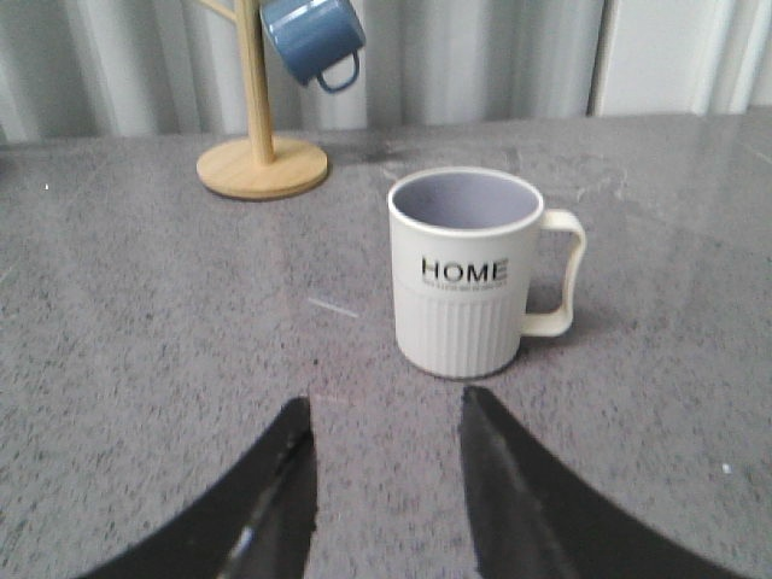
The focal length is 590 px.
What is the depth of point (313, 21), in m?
0.489
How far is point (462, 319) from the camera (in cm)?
30.2
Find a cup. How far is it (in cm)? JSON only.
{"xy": [440, 322], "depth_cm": 30.5}
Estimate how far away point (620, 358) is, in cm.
34.1
